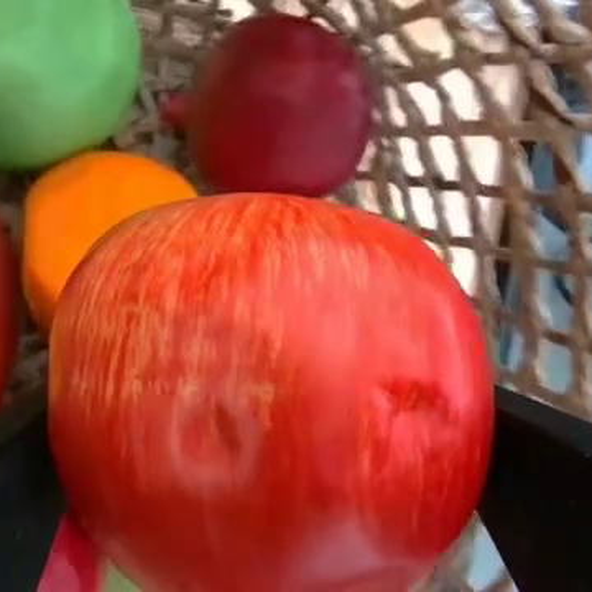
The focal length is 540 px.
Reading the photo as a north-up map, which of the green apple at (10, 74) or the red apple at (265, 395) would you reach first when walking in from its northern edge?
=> the green apple
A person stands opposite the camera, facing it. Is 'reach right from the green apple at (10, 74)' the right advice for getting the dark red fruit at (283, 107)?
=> no
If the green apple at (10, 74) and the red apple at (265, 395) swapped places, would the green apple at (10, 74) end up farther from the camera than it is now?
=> no
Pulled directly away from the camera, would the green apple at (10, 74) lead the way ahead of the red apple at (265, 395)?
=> yes
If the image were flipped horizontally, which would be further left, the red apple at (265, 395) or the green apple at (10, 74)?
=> the red apple
